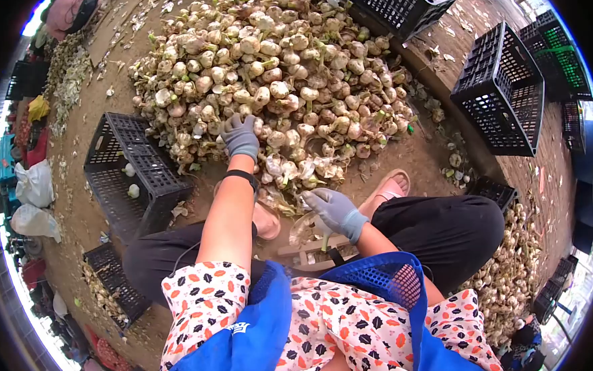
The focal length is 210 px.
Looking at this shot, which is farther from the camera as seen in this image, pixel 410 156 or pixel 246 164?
pixel 410 156

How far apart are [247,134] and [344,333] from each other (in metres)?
0.478

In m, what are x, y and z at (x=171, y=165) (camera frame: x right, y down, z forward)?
(-0.480, -0.080, 0.690)

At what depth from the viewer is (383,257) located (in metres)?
0.277

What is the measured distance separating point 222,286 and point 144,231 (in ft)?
1.565

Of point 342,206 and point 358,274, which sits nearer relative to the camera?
point 358,274

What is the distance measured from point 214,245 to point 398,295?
293 mm

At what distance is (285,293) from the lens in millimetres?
212

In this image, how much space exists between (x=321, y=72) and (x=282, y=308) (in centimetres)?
57.5

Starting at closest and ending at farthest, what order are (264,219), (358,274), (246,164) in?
(358,274), (246,164), (264,219)

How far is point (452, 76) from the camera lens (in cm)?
50.1

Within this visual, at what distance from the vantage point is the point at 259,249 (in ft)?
2.433

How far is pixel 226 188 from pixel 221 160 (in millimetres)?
350

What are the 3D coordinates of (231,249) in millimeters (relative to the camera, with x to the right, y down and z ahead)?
(-95, 93, 279)

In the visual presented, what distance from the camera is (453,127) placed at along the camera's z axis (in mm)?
638

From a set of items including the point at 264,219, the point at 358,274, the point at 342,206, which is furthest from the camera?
the point at 264,219

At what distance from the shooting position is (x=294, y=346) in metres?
0.156

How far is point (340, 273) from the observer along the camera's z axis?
31.7 centimetres

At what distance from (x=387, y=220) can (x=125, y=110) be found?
46.06 inches

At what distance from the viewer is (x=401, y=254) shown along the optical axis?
0.816ft

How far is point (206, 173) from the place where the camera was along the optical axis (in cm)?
70.6

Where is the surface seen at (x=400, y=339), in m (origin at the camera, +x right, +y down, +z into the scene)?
(0.104, 0.153, 0.144)

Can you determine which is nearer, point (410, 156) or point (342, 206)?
point (342, 206)
